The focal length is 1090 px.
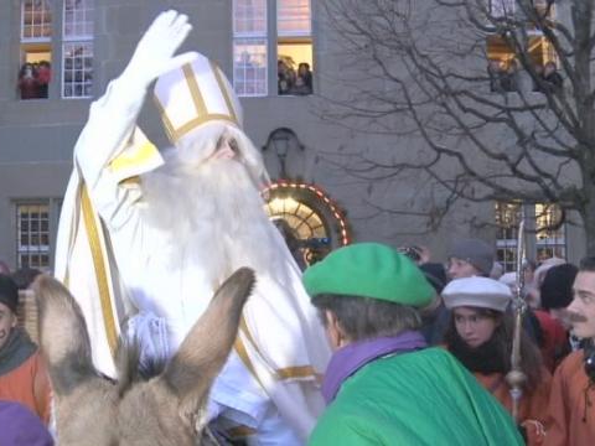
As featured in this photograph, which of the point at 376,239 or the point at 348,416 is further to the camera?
the point at 376,239

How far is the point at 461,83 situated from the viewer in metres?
16.5

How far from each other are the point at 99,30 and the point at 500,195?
761 cm

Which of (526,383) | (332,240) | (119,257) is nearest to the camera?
(119,257)

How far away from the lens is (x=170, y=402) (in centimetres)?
201

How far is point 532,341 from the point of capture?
549 centimetres

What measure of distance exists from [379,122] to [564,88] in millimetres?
4041

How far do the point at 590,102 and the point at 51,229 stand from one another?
9.02 meters

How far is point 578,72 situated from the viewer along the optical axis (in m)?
12.1

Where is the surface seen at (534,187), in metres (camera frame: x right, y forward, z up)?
(3.49, 16.13, 0.52)

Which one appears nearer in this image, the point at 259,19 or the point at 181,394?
the point at 181,394

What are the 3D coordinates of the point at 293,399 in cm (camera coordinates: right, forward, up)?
(-2, 400, -65)

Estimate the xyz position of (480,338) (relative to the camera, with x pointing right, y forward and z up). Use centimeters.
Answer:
(87, 520, -55)

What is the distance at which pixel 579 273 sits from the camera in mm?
4365

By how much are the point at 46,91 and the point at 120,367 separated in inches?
635

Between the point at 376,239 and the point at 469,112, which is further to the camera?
the point at 376,239

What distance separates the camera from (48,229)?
17353mm

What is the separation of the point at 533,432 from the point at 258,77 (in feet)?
43.8

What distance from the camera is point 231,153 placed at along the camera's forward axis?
15.0ft

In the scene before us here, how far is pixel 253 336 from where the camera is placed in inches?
161

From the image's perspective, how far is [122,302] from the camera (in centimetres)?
411

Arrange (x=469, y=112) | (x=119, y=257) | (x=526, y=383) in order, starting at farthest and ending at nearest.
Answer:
1. (x=469, y=112)
2. (x=526, y=383)
3. (x=119, y=257)

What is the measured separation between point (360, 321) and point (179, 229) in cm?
148
